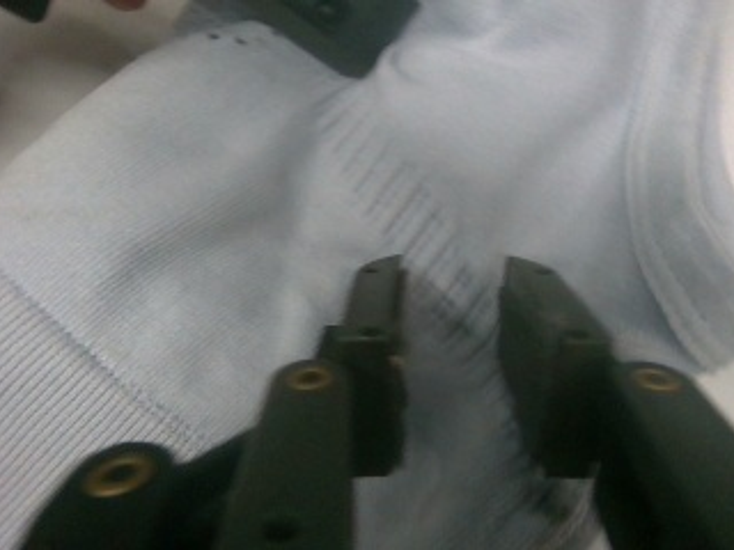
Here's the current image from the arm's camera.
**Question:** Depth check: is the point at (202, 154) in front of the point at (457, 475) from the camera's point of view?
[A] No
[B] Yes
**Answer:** A

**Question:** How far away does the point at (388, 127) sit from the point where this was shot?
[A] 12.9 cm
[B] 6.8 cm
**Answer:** A

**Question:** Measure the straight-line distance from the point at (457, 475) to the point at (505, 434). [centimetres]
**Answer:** 1.2 cm

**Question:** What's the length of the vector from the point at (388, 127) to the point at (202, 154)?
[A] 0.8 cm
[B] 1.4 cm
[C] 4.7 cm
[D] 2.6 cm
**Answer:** C

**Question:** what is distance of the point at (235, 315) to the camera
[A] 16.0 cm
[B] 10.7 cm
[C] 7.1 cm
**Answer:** B

